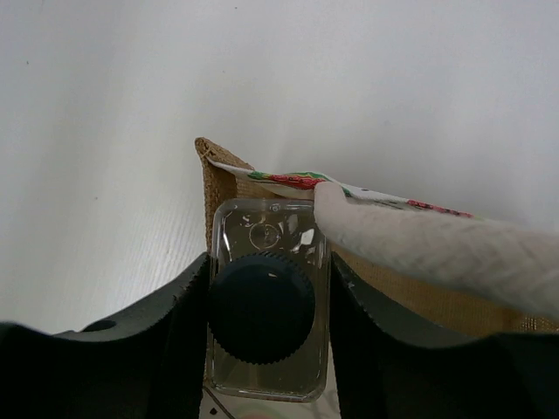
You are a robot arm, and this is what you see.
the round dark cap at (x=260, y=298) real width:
3.3cm
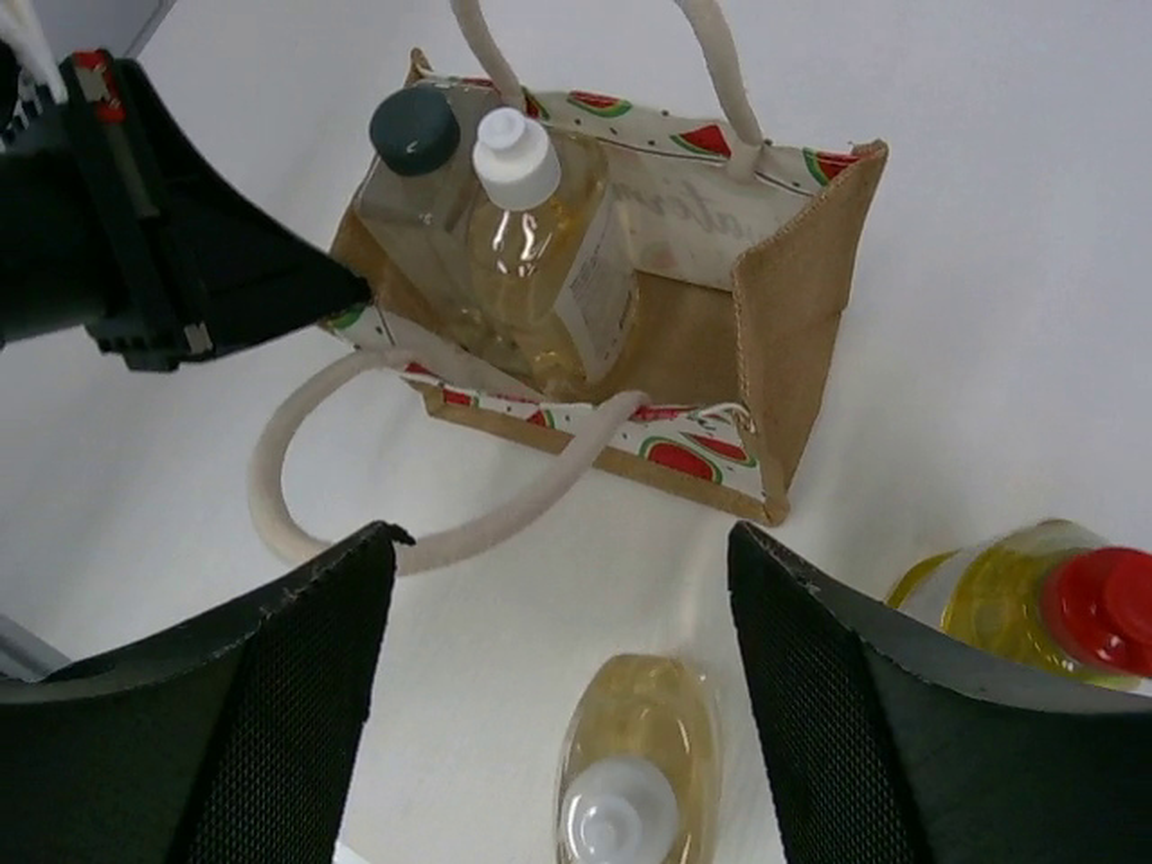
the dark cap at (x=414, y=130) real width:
3.4cm
